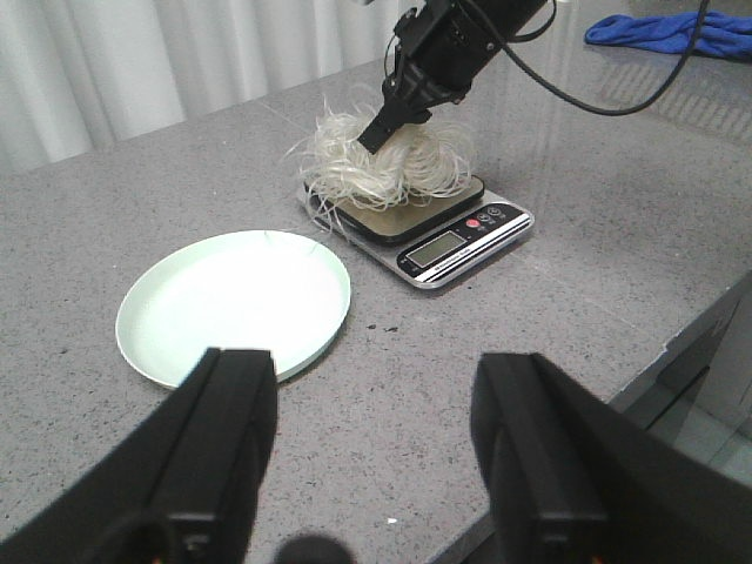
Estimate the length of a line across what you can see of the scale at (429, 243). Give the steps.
True span ≈ 16.0 cm
Edges: (363, 250), (532, 217)
Span in the image = √((532 - 363)² + (250 - 217)²) = 172 px
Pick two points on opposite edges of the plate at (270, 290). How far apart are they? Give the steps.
True span ≈ 18.0 cm
Edges: (118, 315), (349, 300)
Span in the image = √((349 - 118)² + (315 - 300)²) = 231 px
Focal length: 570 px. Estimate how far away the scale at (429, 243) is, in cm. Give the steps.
Distance = focal length × true span / span in the image = 570 × 16.0 / 172 = 53.0 cm
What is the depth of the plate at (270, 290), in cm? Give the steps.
Distance = focal length × true span / span in the image = 570 × 18.0 / 231 = 44.4 cm
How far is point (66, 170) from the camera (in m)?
0.688
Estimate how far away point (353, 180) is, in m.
0.503
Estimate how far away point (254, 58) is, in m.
0.809
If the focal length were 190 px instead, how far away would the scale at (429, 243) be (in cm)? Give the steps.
Distance = focal length × true span / span in the image = 190 × 16.0 / 172 = 17.7 cm
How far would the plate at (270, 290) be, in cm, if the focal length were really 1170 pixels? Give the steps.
Distance = focal length × true span / span in the image = 1170 × 18.0 / 231 = 91.2 cm
